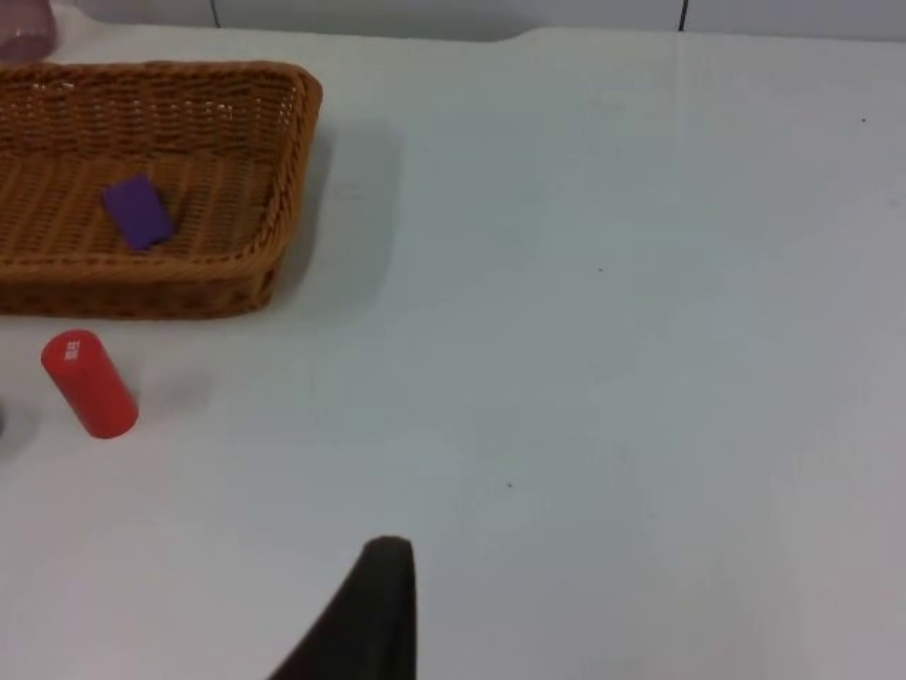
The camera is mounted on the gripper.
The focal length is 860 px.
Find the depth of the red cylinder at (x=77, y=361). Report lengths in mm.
Roughly 427 mm from the viewpoint.

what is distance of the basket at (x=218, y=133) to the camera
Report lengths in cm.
Roughly 61 cm from the viewpoint.

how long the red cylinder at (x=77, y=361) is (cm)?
About 6 cm, I think.

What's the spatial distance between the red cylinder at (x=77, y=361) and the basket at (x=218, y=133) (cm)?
~24 cm

